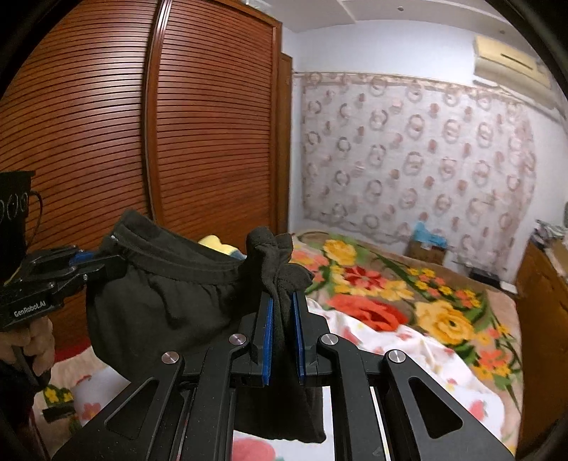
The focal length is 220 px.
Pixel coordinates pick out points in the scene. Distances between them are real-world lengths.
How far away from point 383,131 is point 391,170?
13.19 inches

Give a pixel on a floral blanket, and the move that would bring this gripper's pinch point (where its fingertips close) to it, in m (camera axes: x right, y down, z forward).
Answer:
[408, 301], offset (0.546, 0.203, 0.702)

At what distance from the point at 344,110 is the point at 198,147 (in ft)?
4.896

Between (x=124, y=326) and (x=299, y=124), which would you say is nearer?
(x=124, y=326)

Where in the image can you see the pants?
(159, 298)

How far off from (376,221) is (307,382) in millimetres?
2007

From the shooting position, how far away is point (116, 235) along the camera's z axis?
186mm

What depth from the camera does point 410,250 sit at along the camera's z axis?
1.555 metres

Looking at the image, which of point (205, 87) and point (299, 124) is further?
point (299, 124)

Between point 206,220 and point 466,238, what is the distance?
1888 millimetres

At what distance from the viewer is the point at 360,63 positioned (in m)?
1.390

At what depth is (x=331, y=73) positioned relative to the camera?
1.588m

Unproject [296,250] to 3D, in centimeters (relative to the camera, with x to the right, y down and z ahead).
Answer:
(8.1, 2.5, 116.5)

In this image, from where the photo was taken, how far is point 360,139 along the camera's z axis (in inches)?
66.75

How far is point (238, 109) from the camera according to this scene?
894mm

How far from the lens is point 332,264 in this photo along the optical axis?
3.565ft

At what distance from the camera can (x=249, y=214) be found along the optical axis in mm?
1169

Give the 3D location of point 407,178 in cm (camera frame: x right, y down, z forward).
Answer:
(104.0, -55.2, 156.8)

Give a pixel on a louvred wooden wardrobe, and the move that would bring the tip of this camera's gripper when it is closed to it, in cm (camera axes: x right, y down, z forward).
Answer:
(142,124), offset (-47.8, -45.3, 44.6)

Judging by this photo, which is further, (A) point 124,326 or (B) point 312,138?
(B) point 312,138
